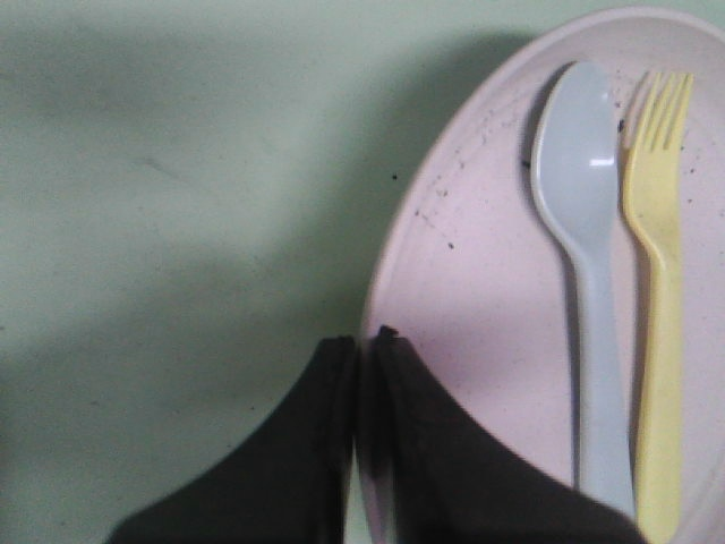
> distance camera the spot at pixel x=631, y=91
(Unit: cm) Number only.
18.5
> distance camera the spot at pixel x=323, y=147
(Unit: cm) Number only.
17.3
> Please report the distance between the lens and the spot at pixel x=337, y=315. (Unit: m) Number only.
0.169
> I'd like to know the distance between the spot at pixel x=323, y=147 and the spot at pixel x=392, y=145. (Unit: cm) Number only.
2.5
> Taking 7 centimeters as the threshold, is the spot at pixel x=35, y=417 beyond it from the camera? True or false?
true
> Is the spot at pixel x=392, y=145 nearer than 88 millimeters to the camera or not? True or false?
false
